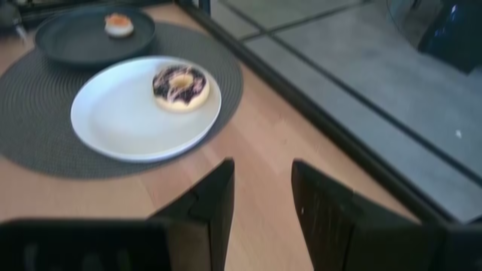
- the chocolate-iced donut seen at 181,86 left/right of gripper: left
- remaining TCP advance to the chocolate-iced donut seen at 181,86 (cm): 25.9
